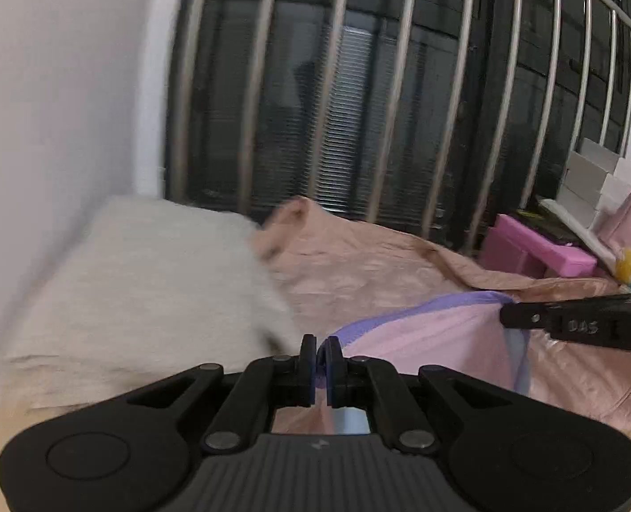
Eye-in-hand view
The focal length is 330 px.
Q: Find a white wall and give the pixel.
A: <56, 115>
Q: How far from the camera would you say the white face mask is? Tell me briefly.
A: No white face mask in view, so I can't say.
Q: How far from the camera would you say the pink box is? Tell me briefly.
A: It's roughly 0.558 meters from the lens.
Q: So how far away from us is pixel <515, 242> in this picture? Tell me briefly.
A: That's 0.635 meters.
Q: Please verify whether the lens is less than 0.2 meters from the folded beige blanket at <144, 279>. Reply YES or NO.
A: NO
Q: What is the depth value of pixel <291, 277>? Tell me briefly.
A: Approximately 0.544 meters.
